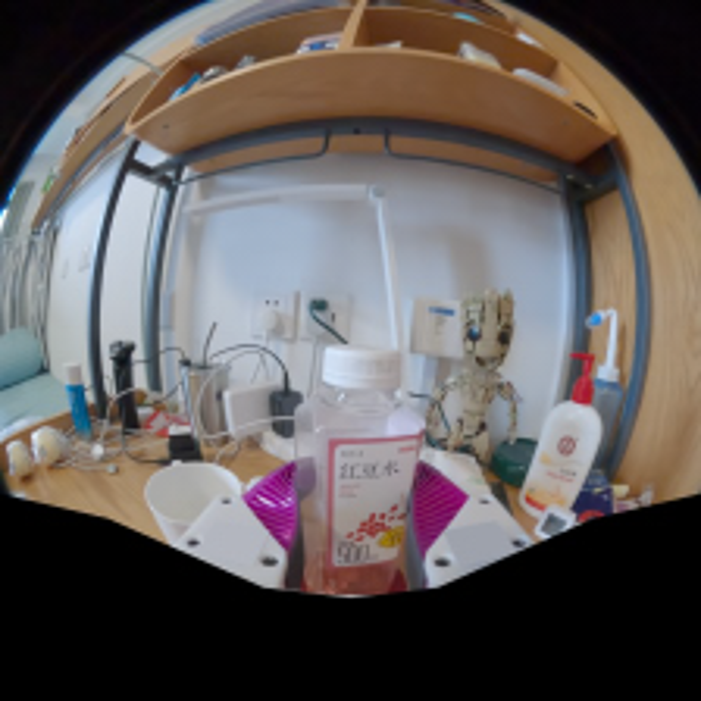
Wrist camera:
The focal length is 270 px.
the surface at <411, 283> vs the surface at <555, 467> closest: The surface at <555, 467>.
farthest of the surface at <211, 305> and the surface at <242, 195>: The surface at <211, 305>.
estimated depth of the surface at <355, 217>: 42.5 centimetres.
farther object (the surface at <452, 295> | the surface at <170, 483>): The surface at <452, 295>.
